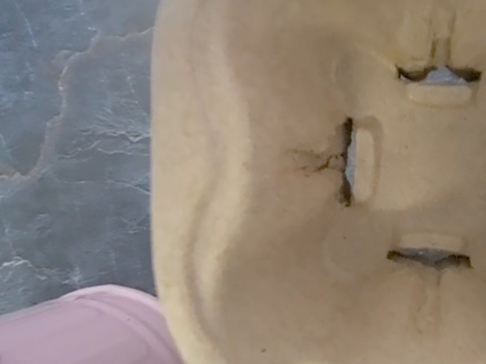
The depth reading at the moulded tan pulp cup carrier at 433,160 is 124 mm.
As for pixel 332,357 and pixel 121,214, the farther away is pixel 121,214.
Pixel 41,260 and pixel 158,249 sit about 147 mm from each other.
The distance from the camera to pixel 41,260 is 226 mm.
